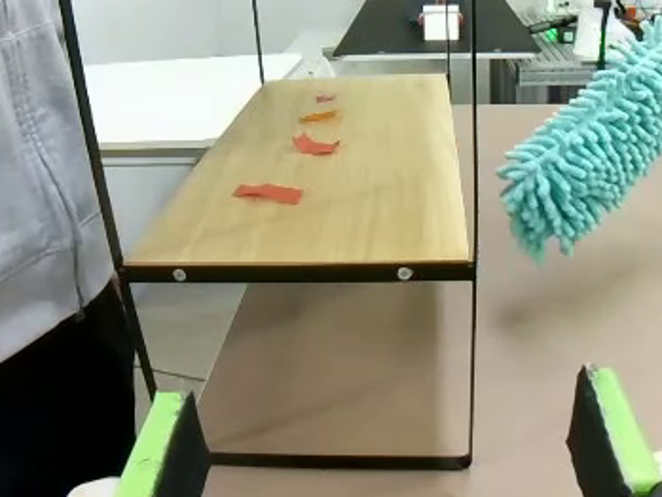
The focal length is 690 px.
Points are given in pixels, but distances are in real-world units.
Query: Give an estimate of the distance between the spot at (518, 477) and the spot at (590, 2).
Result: about 177.2 cm
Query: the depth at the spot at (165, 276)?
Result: about 38.7 cm
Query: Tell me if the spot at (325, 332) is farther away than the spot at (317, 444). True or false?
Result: true
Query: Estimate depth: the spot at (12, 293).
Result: about 53.2 cm
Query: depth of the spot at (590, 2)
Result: about 183.3 cm
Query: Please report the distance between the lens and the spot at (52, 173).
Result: about 56.8 cm
